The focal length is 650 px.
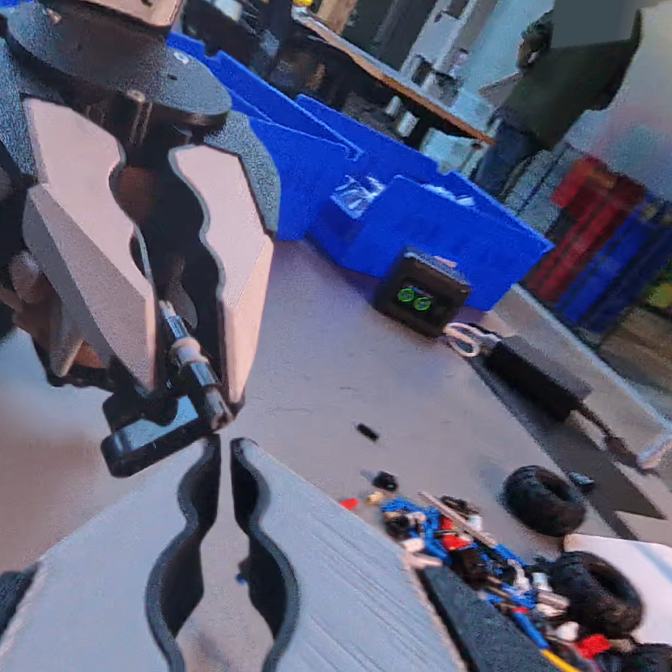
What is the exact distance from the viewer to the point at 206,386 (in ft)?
0.458

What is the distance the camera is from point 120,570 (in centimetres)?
8.6

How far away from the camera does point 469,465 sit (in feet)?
1.598

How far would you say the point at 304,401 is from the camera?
43.8 cm

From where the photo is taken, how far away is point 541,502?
44.3 cm

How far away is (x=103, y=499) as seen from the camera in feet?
0.852

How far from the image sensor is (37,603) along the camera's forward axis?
0.077 meters
